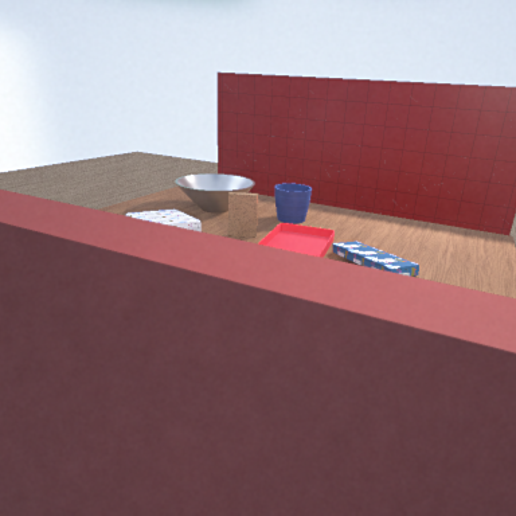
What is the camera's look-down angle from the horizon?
22°
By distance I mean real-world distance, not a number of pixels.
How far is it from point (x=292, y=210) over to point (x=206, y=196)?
187 millimetres
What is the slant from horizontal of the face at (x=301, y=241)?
0°
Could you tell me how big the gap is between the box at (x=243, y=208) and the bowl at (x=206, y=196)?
93 millimetres
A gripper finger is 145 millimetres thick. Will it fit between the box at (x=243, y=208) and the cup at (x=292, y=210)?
nope
